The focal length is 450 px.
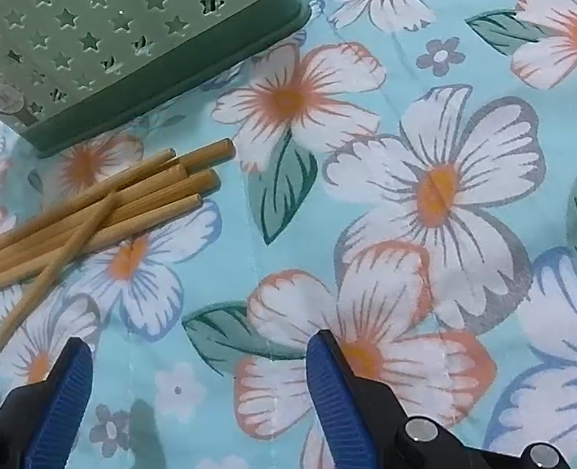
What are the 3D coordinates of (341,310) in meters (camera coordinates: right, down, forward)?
(0.015, 0.021, 0.122)

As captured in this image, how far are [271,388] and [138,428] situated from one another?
4.7cm

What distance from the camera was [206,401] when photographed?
12.5cm

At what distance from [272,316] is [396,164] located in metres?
0.059

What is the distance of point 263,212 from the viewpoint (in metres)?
0.149

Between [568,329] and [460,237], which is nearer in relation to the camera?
[568,329]

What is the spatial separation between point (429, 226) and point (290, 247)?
4.3 centimetres

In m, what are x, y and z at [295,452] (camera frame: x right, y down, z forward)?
(0.004, 0.056, 0.108)

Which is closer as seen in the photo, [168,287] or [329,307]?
[329,307]

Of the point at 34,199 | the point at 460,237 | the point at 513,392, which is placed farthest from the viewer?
the point at 34,199

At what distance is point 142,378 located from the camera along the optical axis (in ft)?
0.450

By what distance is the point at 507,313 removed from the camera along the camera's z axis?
0.102m

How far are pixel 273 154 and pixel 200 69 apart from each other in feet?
0.231

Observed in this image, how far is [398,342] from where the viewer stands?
4.37 inches

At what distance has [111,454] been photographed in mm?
127

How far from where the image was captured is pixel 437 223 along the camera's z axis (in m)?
0.121

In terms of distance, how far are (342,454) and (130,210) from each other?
0.408 ft

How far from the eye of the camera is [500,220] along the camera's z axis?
0.112m

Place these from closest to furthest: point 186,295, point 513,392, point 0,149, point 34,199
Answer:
1. point 513,392
2. point 186,295
3. point 34,199
4. point 0,149

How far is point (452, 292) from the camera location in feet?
0.363

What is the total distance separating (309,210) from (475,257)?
0.054 meters

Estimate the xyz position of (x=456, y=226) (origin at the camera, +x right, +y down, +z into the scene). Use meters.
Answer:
(0.047, -0.002, 0.118)

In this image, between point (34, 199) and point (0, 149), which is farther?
point (0, 149)
